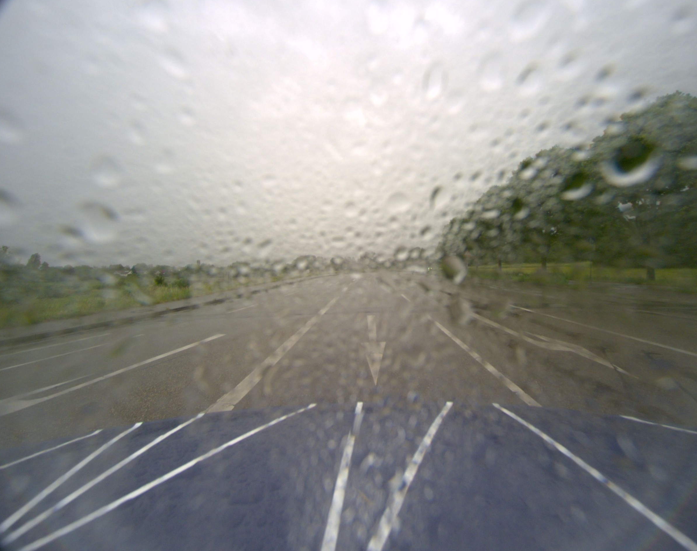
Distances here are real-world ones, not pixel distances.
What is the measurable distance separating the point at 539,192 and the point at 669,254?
38.3 meters

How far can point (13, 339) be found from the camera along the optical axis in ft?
29.8

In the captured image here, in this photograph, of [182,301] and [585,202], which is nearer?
[182,301]

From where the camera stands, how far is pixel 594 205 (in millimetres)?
15703

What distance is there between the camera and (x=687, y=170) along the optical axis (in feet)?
40.7

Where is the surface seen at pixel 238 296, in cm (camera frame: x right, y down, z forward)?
(-690, 134, 1716)

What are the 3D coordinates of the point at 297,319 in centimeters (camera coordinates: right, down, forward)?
(-165, 146, 884)

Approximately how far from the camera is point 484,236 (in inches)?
1251

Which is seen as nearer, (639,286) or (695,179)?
(695,179)

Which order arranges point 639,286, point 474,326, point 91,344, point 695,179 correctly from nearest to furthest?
point 474,326 < point 91,344 < point 695,179 < point 639,286

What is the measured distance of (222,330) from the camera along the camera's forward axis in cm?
807

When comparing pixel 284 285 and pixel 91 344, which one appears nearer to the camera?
pixel 91 344

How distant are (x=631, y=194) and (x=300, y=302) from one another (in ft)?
62.2

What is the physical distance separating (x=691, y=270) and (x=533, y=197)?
28086 mm

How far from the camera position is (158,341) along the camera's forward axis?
280 inches

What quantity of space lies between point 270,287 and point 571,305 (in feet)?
66.1

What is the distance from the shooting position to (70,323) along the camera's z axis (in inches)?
398

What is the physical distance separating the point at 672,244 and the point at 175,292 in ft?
214

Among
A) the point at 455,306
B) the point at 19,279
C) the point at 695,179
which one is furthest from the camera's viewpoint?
the point at 19,279

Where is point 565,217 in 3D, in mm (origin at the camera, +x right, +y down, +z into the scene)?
(18025, -4755, 20956)

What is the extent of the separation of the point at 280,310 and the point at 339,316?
337 cm

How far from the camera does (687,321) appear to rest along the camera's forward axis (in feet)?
21.9

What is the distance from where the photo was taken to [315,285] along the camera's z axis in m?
25.1
